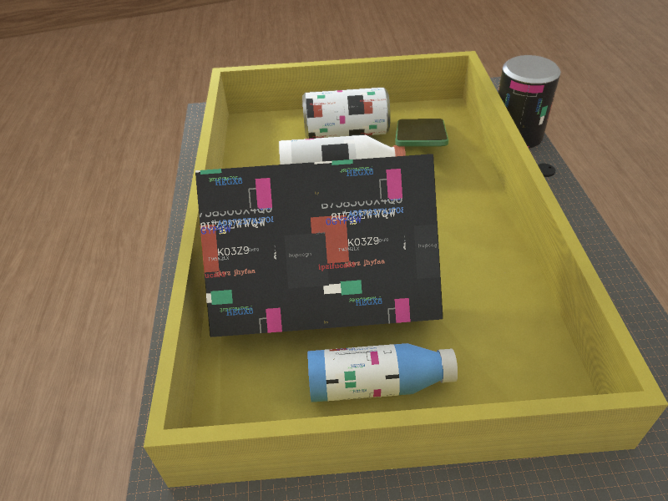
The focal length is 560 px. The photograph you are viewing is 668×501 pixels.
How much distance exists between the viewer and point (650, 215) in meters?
1.88

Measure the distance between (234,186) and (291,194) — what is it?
5.4 centimetres

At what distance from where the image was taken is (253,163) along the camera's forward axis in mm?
787

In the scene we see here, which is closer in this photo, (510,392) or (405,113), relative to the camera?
(510,392)

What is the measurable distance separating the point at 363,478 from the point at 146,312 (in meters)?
1.33

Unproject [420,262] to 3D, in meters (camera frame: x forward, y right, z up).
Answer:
(0.528, 0.082, -0.011)

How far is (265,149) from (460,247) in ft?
1.08

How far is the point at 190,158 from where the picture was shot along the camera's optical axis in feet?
2.65

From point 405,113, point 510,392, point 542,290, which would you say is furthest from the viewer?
point 405,113

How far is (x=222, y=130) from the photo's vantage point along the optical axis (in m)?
0.81

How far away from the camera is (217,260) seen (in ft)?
1.71

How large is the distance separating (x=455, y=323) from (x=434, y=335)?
2.7 centimetres

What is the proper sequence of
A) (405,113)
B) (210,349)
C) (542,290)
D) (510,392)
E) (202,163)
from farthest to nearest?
(405,113) → (202,163) → (542,290) → (210,349) → (510,392)

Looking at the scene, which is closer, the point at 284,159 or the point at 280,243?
the point at 280,243

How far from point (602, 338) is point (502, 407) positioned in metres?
0.13

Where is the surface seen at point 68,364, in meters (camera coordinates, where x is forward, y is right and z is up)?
(1.539, -0.736, -0.315)

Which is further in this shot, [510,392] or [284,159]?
[284,159]

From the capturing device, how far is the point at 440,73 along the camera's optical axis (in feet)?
2.81

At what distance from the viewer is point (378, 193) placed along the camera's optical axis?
0.52m

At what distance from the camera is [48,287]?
5.728 feet

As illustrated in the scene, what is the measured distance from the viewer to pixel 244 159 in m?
0.79

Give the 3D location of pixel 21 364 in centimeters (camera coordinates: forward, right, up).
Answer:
(154.5, -86.8, -31.7)

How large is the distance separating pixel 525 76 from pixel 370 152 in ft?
0.74
